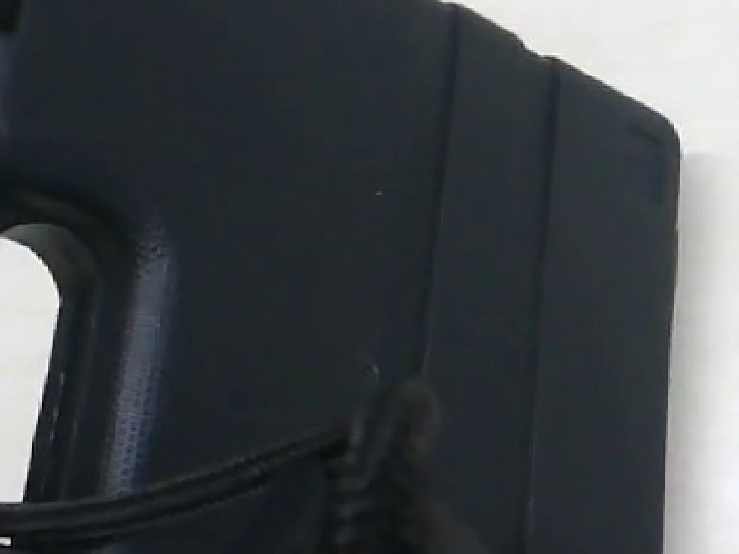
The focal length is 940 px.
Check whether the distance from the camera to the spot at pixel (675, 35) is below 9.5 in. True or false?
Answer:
False
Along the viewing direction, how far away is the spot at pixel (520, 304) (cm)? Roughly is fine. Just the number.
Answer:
25
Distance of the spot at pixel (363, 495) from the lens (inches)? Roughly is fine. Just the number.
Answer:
4
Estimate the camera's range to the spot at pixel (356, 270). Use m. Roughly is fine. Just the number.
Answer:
0.21
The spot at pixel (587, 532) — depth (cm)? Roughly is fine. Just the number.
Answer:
27
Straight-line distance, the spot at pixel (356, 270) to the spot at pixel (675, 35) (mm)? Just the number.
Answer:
198
